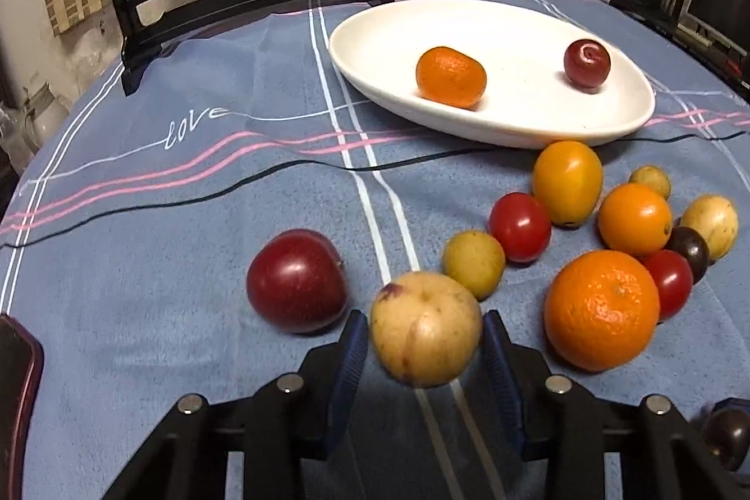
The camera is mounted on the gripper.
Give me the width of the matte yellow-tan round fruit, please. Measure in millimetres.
about 37mm
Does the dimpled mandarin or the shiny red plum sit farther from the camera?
the shiny red plum
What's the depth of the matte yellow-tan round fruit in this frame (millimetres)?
about 105mm
